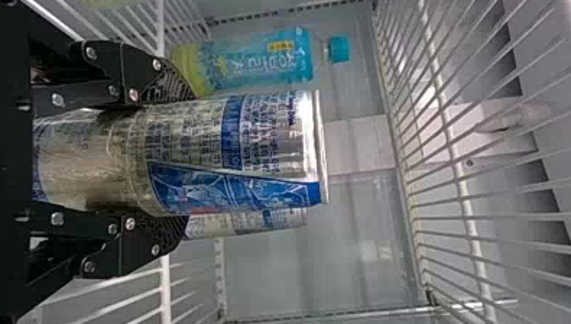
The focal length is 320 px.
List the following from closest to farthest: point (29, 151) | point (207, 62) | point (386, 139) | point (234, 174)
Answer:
point (29, 151), point (234, 174), point (207, 62), point (386, 139)

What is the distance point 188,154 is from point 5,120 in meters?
0.053

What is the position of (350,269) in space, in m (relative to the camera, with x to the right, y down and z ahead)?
(0.093, 0.154, 0.447)

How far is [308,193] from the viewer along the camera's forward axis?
11.4cm

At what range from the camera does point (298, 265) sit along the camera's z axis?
45.7 centimetres

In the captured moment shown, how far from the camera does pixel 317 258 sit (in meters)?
0.455

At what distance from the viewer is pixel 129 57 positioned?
0.436 feet

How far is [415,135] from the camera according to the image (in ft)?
1.241

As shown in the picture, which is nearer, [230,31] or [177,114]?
[177,114]

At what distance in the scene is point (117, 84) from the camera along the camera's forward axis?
128mm

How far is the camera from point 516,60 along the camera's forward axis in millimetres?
446

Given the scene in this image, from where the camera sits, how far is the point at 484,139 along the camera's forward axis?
44.2 cm

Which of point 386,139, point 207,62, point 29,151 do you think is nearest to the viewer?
point 29,151

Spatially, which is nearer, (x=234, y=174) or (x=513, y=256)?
(x=234, y=174)

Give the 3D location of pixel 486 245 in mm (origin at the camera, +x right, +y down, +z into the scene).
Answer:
(278, 115, 424)

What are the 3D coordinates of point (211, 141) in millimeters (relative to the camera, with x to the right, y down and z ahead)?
(-27, -8, 117)

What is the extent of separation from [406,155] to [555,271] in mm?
253

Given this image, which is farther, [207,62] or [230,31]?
[230,31]

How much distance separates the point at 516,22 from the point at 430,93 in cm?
16.7

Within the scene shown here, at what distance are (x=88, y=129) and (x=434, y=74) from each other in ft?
0.942

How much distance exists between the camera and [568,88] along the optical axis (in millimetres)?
367

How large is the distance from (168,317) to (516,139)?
0.489m

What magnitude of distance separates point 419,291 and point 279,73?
0.344 m
